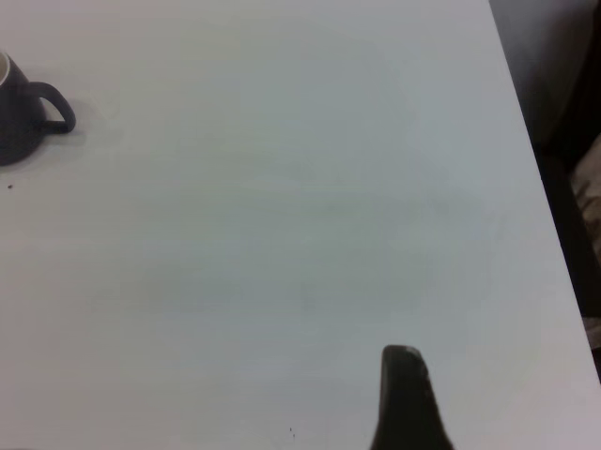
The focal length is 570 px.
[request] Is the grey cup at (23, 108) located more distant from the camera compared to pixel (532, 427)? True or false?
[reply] True
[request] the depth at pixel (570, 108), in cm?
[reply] 89.4 cm or so.
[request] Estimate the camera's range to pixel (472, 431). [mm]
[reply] About 447 mm.
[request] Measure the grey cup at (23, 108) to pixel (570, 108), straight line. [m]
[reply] ~0.772 m
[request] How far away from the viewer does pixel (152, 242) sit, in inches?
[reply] Its depth is about 20.5 in.
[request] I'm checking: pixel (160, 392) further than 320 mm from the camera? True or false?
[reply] True
